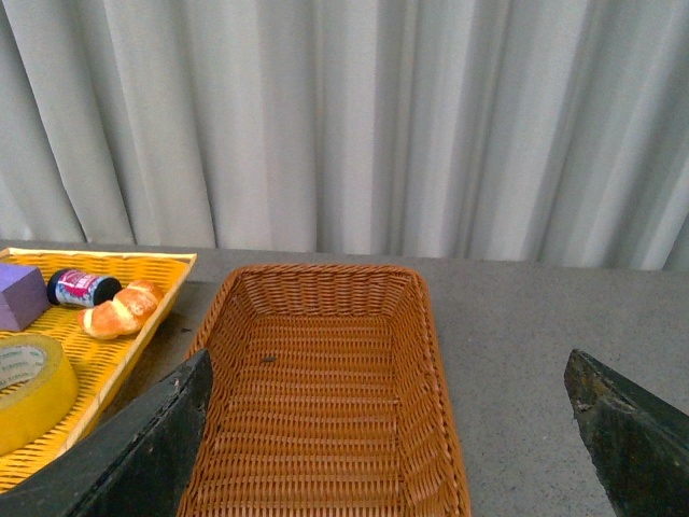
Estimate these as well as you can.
The side-to-side move that centers the gripper on the brown basket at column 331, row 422 is 22 millimetres to the left.
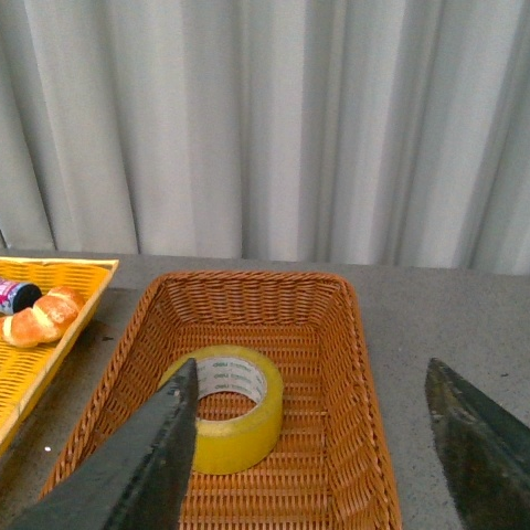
The side-to-side move that centers the gripper on the tape is 37 millimetres to the left.
